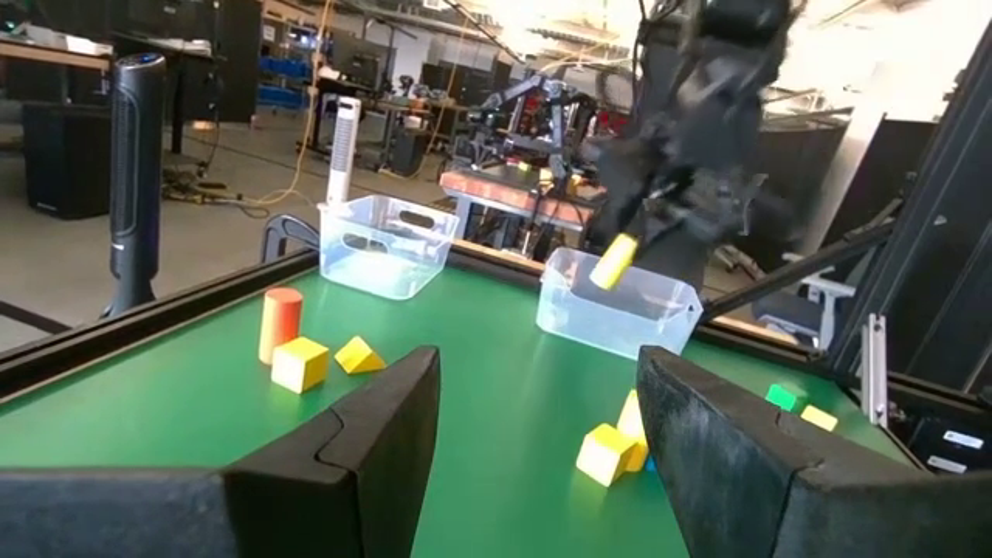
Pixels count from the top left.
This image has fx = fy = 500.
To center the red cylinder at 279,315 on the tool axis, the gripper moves 19.2 cm to the left and 11.0 cm down.
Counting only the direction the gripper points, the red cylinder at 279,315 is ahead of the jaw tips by 28.1 cm.
